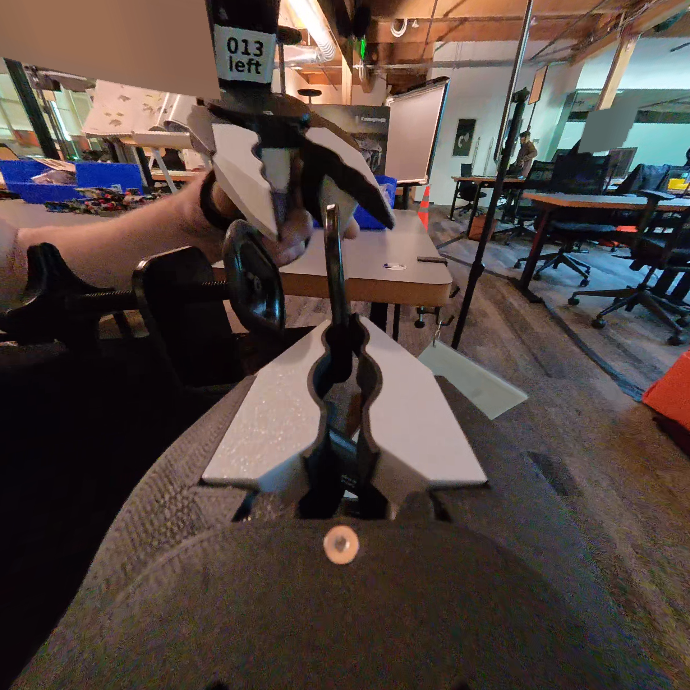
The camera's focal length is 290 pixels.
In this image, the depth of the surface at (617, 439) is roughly 44.6 inches.
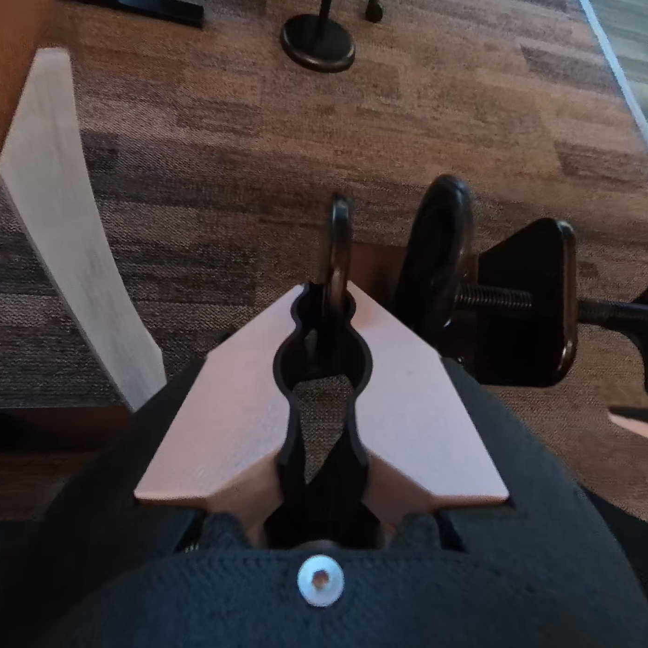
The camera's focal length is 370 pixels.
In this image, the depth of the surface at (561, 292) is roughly 4.6 inches.
